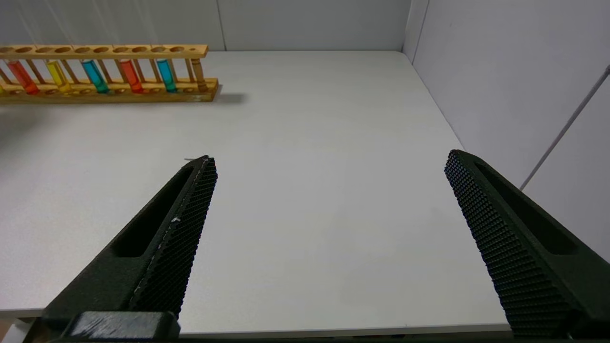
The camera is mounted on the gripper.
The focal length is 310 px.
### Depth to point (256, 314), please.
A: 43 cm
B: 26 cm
B: 26 cm

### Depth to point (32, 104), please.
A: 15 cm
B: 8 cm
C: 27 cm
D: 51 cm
D: 51 cm

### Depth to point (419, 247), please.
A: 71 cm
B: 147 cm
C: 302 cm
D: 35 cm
D: 35 cm

